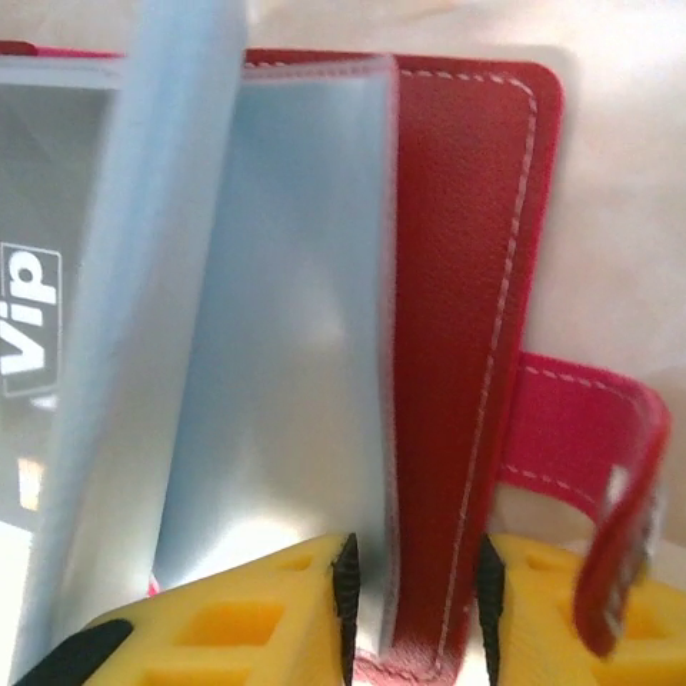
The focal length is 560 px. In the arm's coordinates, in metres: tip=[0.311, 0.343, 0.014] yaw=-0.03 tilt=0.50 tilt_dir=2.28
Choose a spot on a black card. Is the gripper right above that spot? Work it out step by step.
Black card: at (25, 286)
Spot straight below the gripper: (423, 558)
Offset right in the picture ~ -0.074 m
Offset up in the picture ~ 0.046 m
Picture right, in the arm's axes = (cos(yaw), sin(yaw)) = (cos(-0.03), sin(-0.03)) = (1.000, -0.030)
Picture up, in the arm's axes = (-sin(yaw), cos(yaw)) = (0.030, 1.000)
Move = offset right * picture right + offset up * picture up = -0.074 * (1.000, -0.030) + 0.046 * (0.030, 1.000) = (-0.073, 0.048) m
New position = tip + move = (0.311, 0.343) + (-0.073, 0.048) = (0.238, 0.391) m
Length of the move = sqrt((-0.073)**2 + 0.048**2) = 0.087 m
Lined up (within 0.02 m)? 0.087 >= 0.02, so no
